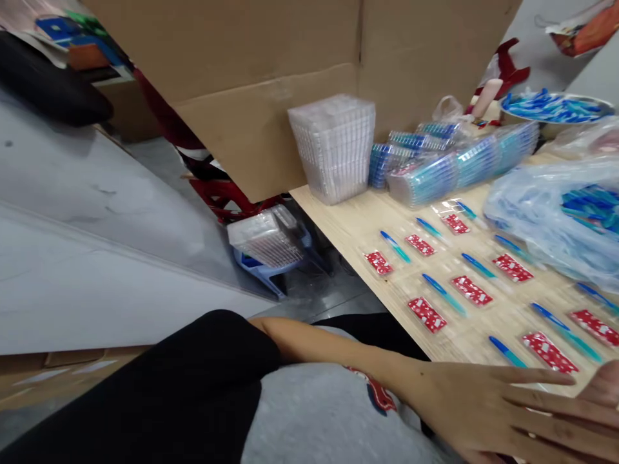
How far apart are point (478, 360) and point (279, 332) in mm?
342

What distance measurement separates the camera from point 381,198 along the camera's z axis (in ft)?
1.892

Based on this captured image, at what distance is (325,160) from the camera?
1.461 ft

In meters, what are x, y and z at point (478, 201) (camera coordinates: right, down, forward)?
(0.480, -0.114, 0.518)

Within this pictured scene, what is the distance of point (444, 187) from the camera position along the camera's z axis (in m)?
0.500

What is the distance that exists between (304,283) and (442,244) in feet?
2.901

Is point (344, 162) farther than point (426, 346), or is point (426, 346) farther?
point (344, 162)

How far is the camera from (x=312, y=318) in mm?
1040

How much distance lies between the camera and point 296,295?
1.155 metres

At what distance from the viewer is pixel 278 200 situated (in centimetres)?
163.1

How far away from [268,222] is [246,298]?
0.456m

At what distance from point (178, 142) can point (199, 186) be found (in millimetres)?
421

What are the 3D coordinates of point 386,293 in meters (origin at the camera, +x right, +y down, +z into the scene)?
(0.159, 0.166, 0.399)

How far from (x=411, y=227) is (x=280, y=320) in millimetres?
396

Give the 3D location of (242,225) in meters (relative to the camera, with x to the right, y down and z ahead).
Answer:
(-0.198, -0.026, 0.661)

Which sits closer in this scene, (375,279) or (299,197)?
(375,279)

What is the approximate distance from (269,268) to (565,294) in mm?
831

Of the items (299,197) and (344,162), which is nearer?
(344,162)

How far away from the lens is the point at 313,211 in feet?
1.945

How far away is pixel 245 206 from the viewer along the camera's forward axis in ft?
4.572

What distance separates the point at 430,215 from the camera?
503 millimetres
